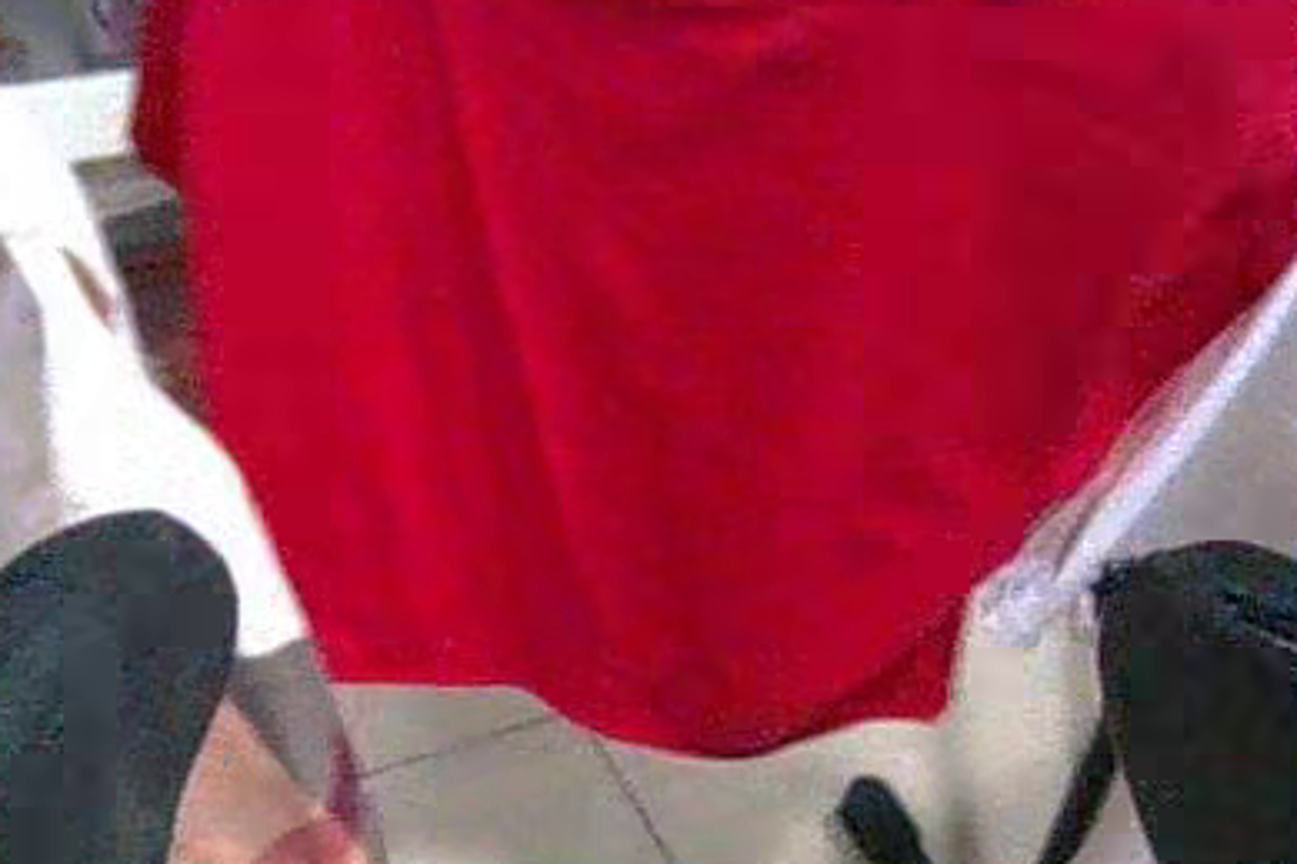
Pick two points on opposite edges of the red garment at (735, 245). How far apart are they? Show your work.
Physical span ≈ 37.8 cm
Edges: (155, 164), (1232, 316)
Span in the image = √((1232 - 155)² + (316 - 164)²) = 1088 px
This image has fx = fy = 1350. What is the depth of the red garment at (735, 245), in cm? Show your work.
Distance from the camera = focal length · physical span / span in the image = 1350 · 37.8 / 1088 = 46.9 cm
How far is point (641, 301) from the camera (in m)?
0.469
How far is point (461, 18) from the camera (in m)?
0.433
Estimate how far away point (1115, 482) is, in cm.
43.5
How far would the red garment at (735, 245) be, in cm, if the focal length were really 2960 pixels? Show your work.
Distance from the camera = focal length · physical span / span in the image = 2960 · 37.8 / 1088 = 102.8 cm
